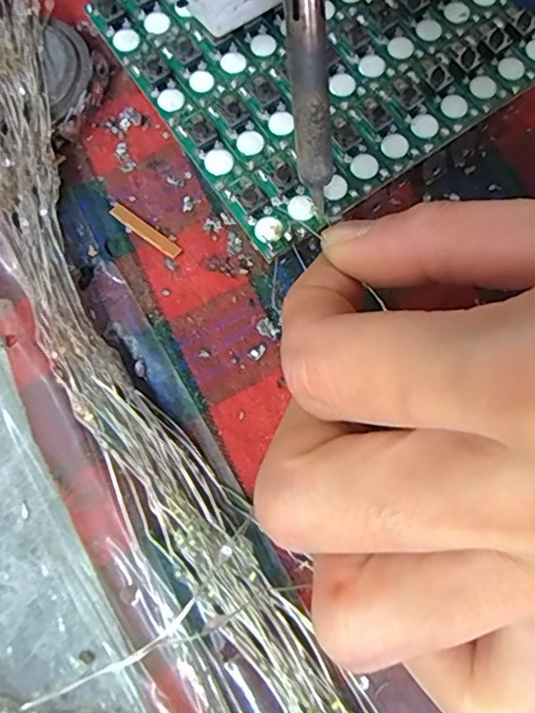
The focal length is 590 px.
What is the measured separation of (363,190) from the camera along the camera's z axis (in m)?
0.140

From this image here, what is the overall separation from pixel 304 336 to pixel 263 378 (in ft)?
0.161

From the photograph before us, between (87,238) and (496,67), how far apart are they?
0.116 metres

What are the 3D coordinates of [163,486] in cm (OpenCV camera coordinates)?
(-2.2, 2.8, 13.3)

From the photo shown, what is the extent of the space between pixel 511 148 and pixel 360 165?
4.7 cm

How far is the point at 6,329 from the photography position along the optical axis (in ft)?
0.498

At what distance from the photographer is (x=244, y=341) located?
0.491 feet

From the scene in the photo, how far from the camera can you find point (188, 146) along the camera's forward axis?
0.483 feet

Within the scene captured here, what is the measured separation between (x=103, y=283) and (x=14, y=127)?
4.6 centimetres

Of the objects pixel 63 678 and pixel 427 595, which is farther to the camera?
pixel 63 678

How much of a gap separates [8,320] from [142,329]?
0.106ft

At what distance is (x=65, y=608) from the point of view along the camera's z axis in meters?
0.144

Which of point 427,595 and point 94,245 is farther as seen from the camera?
point 94,245

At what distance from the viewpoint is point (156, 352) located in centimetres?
15.1

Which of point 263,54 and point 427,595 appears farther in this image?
point 263,54

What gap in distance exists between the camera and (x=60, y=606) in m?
0.145

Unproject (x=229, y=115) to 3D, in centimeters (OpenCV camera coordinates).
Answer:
(-1.0, -6.2, 14.8)

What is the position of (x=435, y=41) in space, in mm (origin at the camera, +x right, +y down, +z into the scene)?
(44, -83, 146)

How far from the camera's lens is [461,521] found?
8.4cm

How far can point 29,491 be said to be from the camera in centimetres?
15.0

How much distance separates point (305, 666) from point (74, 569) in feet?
0.188
